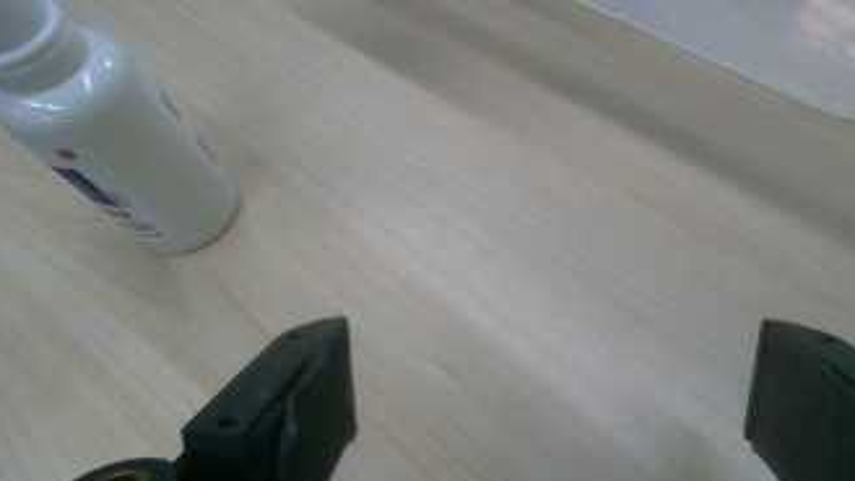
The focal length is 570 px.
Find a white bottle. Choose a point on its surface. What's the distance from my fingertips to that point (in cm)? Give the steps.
Where the fingertips would meet: at (542, 344), depth ≈ 11.2 cm
White bottle: at (79, 105), depth ≈ 11.4 cm
Forward = object depth - fingertip depth = 11.4 - 11.2 = 0.2 cm
Right of the fingertips ≈ -9.4 cm
Down from the fingertips ≈ -4.8 cm
Straight-line distance = √(forward² + right² + down²) = √(0.2² + (-9.4)² + (-4.8)²) = 10.6 cm
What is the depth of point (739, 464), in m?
0.12
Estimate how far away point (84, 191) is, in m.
0.13
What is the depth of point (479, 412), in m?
0.13
